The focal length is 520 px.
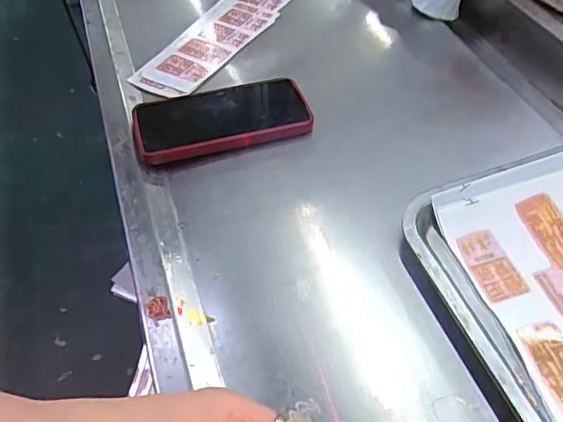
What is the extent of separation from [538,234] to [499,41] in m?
0.32

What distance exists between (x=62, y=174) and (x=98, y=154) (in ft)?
0.39

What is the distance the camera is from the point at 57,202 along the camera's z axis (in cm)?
144.4

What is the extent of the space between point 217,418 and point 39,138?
5.139 feet

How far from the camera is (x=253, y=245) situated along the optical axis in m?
0.42

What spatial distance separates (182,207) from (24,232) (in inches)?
41.33

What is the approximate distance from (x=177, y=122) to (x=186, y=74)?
0.08 m

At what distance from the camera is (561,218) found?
0.42 metres

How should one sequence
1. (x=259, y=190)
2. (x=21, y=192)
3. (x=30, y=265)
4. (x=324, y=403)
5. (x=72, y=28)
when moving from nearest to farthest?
1. (x=324, y=403)
2. (x=259, y=190)
3. (x=30, y=265)
4. (x=21, y=192)
5. (x=72, y=28)

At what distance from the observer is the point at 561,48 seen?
22.63 inches

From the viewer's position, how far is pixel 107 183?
1.47 metres

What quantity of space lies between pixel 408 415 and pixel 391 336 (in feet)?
0.18

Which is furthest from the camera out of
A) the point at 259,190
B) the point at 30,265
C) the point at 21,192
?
the point at 21,192

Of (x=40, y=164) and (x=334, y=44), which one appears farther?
(x=40, y=164)

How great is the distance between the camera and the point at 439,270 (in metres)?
0.39

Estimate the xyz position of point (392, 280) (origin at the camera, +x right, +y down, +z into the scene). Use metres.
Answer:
(0.086, 0.054, 0.402)

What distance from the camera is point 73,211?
4.598 ft

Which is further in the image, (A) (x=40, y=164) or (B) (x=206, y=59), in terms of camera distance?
(A) (x=40, y=164)

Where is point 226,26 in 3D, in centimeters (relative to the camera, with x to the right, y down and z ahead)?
(-6.8, -23.0, 64.9)

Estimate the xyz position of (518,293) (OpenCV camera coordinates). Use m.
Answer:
(0.176, 0.061, 0.387)

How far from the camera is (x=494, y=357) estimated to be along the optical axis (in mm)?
340

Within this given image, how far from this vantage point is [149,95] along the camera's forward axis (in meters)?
0.56
